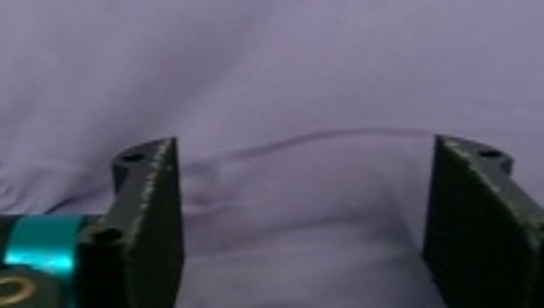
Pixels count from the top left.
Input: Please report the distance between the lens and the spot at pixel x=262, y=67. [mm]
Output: That's 136 mm.
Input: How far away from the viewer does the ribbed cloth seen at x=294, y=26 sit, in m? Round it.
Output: 0.14 m.
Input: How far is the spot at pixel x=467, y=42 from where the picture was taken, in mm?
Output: The depth is 144 mm.
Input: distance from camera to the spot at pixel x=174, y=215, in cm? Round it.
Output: 10 cm from the camera.
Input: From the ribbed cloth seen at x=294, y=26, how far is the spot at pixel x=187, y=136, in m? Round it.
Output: Straight line: 0.04 m.
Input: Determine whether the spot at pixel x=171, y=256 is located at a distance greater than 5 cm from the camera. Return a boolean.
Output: true
